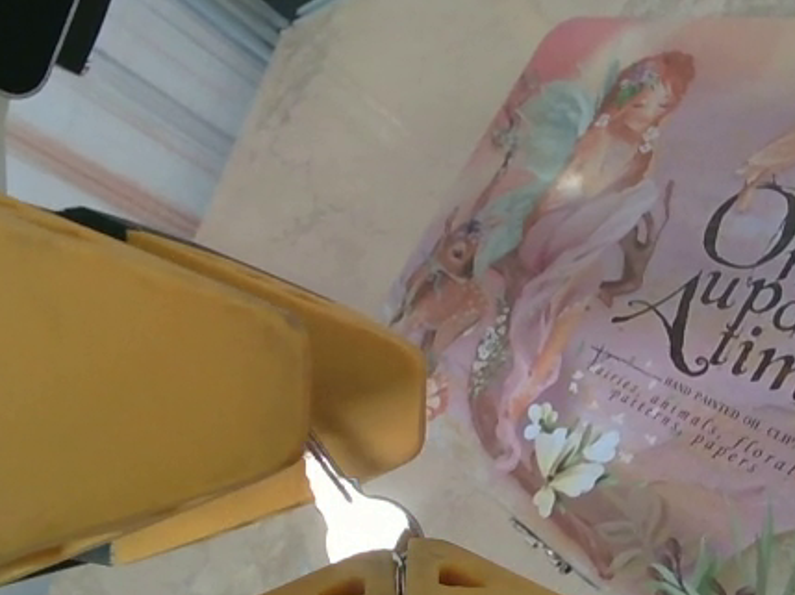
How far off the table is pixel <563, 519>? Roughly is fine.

about 8 centimetres

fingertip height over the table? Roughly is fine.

about 20 centimetres

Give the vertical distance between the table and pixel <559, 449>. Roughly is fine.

about 8 centimetres

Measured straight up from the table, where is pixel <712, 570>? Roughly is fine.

about 8 centimetres

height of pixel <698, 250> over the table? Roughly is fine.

about 8 centimetres

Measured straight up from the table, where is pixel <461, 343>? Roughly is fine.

about 8 centimetres

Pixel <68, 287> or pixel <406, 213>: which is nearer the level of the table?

pixel <406, 213>

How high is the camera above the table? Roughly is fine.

about 27 centimetres

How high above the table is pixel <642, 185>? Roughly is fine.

about 8 centimetres

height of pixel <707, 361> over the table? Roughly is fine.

about 8 centimetres

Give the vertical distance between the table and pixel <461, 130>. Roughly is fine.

about 0 centimetres

